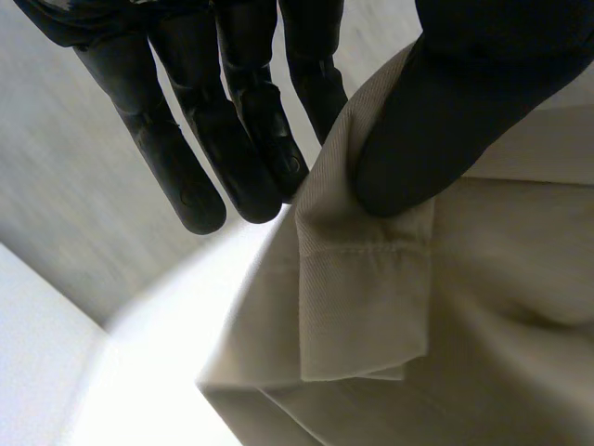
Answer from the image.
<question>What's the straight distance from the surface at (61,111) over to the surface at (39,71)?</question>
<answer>~5.8cm</answer>
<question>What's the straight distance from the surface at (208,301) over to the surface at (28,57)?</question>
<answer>~42.9cm</answer>
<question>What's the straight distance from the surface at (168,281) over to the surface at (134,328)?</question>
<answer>~10.2cm</answer>
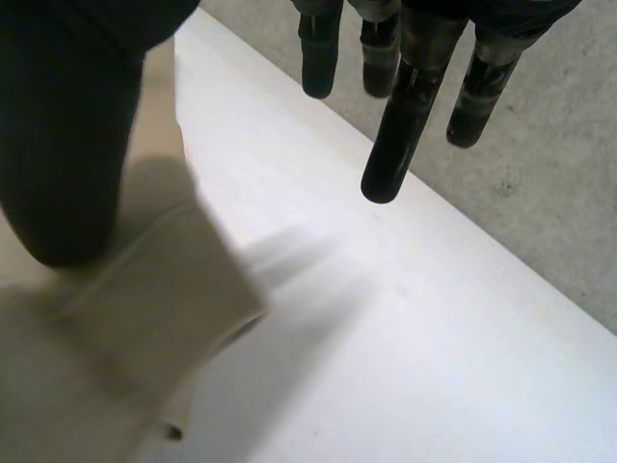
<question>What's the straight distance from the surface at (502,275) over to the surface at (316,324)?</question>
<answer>~35.7cm</answer>
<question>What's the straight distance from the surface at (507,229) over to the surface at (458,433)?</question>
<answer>~44.3cm</answer>
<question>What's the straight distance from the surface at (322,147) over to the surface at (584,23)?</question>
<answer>~38.1cm</answer>
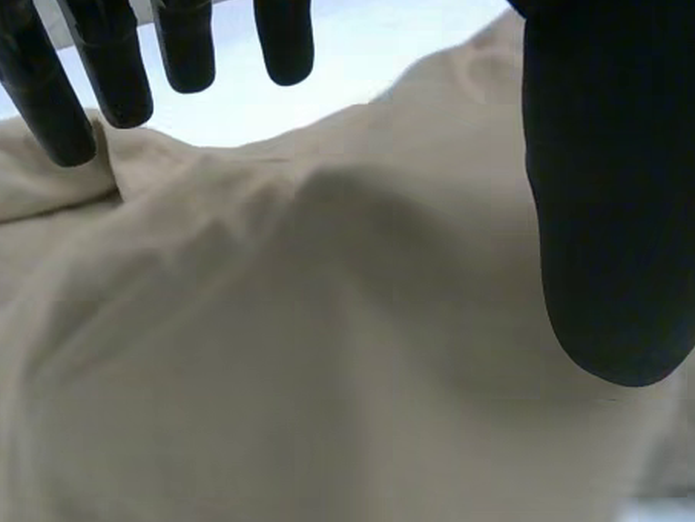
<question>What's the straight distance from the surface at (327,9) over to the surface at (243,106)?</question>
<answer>~22.4cm</answer>
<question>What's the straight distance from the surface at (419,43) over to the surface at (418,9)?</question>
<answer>~9.0cm</answer>
